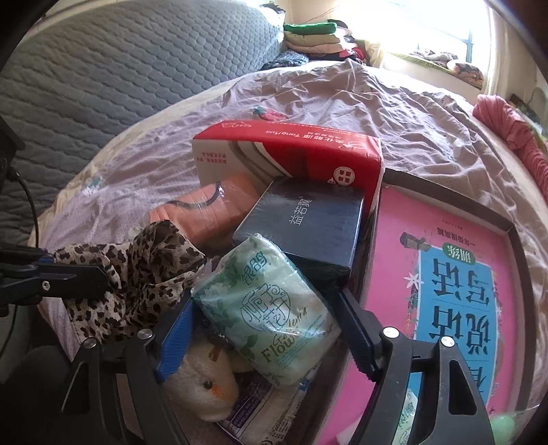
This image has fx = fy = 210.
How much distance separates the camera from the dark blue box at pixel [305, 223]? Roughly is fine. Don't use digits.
five inches
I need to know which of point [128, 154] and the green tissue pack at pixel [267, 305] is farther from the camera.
point [128, 154]
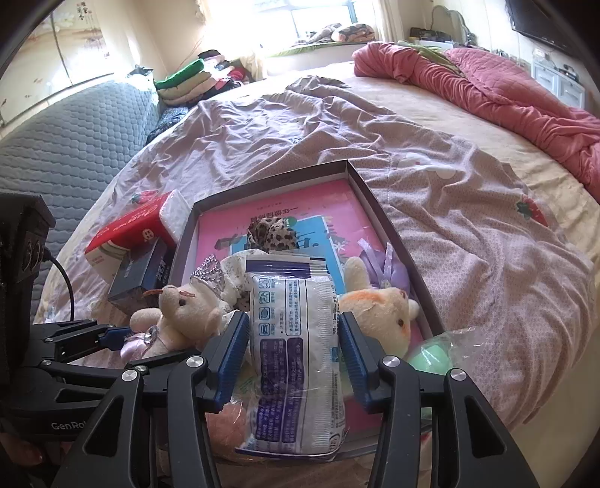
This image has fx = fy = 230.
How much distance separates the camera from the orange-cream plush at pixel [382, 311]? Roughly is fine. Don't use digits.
five inches
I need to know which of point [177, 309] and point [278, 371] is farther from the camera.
point [177, 309]
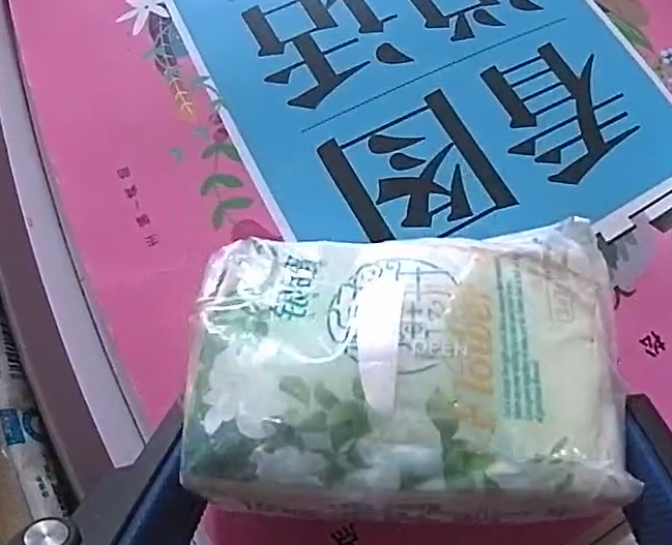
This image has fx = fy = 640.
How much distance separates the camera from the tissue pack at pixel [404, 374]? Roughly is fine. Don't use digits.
four inches
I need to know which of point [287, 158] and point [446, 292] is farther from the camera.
point [287, 158]
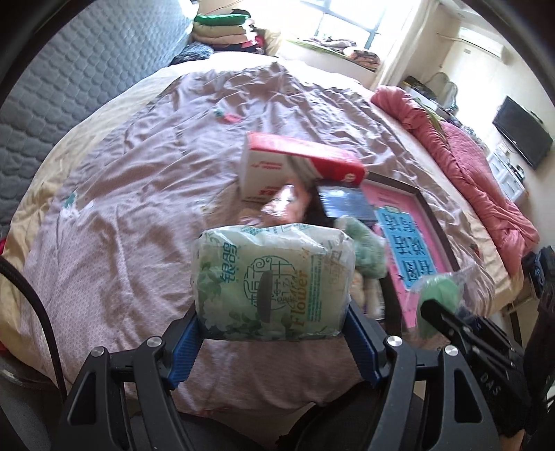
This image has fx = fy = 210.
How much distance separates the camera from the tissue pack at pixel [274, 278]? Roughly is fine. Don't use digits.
four inches
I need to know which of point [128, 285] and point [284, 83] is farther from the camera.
point [284, 83]
